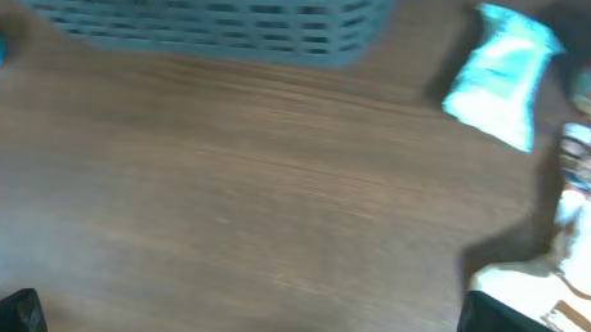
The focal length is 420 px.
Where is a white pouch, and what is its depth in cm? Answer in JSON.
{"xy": [489, 102], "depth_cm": 34.7}
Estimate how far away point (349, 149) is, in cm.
39.6
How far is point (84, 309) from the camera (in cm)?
39.9
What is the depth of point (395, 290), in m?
0.35
